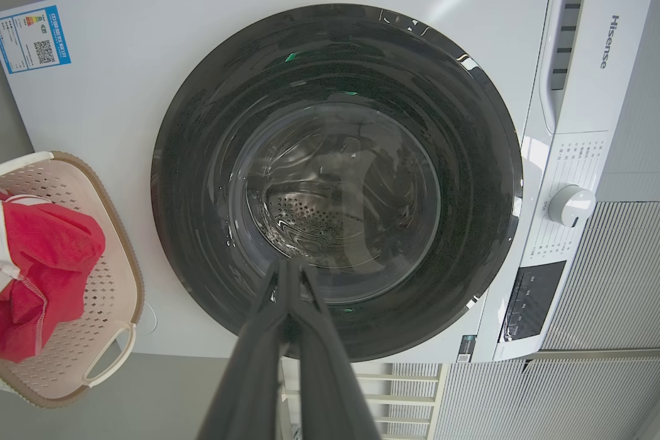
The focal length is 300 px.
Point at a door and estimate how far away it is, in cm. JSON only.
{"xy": [334, 183], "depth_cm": 41.2}
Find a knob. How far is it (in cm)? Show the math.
Location: (571, 205)
Opposite edges: (563, 225), (579, 186)
Span in the image = sqrt((579 - 563)^2 + (225 - 186)^2) = 42 px
Physical span: about 5.1 cm
Depth = focal length * physical span / span in the image = 300 * 5.1 / 42 = 36.4 cm
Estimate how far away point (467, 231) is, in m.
0.365
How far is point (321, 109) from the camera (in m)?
0.361
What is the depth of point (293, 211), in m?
0.436
